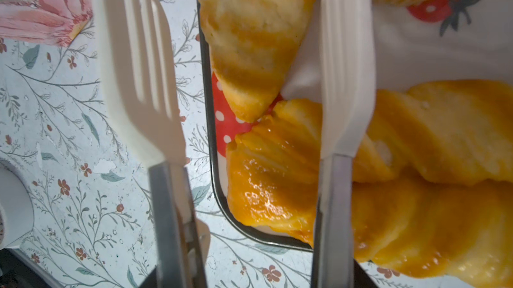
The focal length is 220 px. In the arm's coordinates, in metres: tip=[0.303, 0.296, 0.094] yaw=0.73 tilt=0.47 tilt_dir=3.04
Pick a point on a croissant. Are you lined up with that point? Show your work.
Croissant: pixel (253, 23)
Going straight down, the gripper lands at: (275, 212)
Gap right in the image ~ -0.010 m
Gap up in the image ~ 0.097 m
Image right, in the arm's axes = (cos(yaw), sin(yaw)) = (cos(0.73), sin(0.73)) = (0.745, 0.667)
Image up, in the arm's axes = (-sin(yaw), cos(yaw)) = (-0.667, 0.745)
Move = gap right * image right + gap up * image up = -0.010 * (0.745, 0.667) + 0.097 * (-0.667, 0.745) = (-0.072, 0.066) m
New position = tip + move = (0.303, 0.296) + (-0.072, 0.066) = (0.231, 0.362) m
Length of the move = sqrt((-0.072)**2 + 0.066**2) = 0.098 m
Lined up (within 0.02 m)? 0.098 >= 0.02, so no
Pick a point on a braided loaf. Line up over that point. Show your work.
Braided loaf: pixel (454, 189)
Going straight down, the gripper lands at: (275, 212)
Gap right in the image ~ 0.088 m
Gap up in the image ~ 0.019 m
Image right, in the arm's axes = (cos(yaw), sin(yaw)) = (cos(0.73), sin(0.73)) = (0.745, 0.667)
Image up, in the arm's axes = (-sin(yaw), cos(yaw)) = (-0.667, 0.745)
Move = gap right * image right + gap up * image up = 0.088 * (0.745, 0.667) + 0.019 * (-0.667, 0.745) = (0.053, 0.073) m
New position = tip + move = (0.303, 0.296) + (0.053, 0.073) = (0.356, 0.369) m
Length of the move = sqrt(0.053**2 + 0.073**2) = 0.090 m
Already lined up (within 0.02 m)? 0.090 >= 0.02, so no
